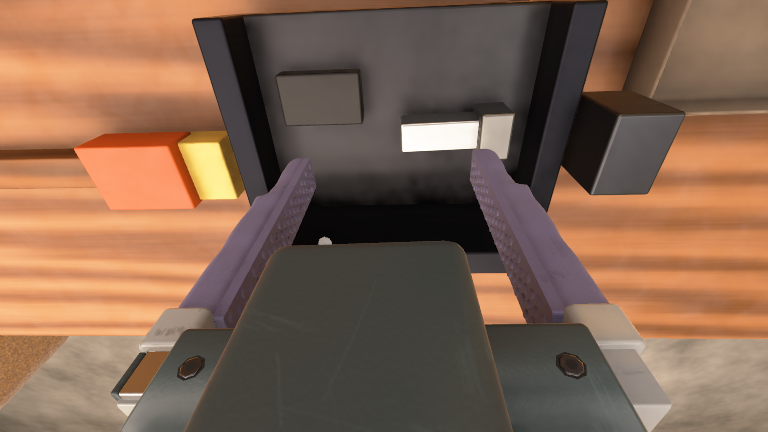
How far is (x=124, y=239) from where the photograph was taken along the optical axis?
36.7cm

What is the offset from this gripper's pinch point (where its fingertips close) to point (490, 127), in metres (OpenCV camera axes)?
(0.065, -0.033, 0.041)

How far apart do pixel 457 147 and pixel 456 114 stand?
0.077 feet

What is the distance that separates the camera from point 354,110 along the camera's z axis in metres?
0.218

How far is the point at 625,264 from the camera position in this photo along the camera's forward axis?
1.191 feet

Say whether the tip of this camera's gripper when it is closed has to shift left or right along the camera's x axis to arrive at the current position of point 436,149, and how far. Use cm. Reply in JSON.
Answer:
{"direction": "right", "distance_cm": 3.3}

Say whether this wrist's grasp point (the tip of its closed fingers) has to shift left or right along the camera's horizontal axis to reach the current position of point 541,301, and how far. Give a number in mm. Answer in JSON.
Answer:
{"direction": "right", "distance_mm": 37}

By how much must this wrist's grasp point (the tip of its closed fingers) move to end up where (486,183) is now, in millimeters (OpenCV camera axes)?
(39, 11, -33)

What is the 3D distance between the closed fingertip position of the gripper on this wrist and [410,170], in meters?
0.093

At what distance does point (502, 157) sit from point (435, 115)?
5.4cm

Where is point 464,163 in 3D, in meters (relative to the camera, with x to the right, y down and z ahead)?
(0.063, -0.041, 0.253)

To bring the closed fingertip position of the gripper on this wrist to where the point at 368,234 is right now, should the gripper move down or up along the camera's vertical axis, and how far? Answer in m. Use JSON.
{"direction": "down", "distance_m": 0.038}

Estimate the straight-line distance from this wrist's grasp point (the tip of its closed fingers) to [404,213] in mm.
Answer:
99

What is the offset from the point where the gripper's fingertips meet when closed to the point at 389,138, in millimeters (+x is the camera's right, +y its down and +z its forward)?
(0, -34, 76)

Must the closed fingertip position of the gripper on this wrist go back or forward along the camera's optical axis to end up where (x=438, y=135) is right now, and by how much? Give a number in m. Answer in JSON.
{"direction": "forward", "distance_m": 0.052}

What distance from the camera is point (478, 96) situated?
22.4cm

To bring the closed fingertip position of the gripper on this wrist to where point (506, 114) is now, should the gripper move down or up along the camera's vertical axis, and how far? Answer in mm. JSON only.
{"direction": "up", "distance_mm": 39}

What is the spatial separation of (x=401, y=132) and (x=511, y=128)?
0.233ft

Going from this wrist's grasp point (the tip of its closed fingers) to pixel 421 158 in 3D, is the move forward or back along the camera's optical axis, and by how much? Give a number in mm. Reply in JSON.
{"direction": "forward", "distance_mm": 85}

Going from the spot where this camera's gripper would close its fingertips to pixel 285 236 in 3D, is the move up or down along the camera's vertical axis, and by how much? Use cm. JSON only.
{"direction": "down", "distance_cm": 3.2}
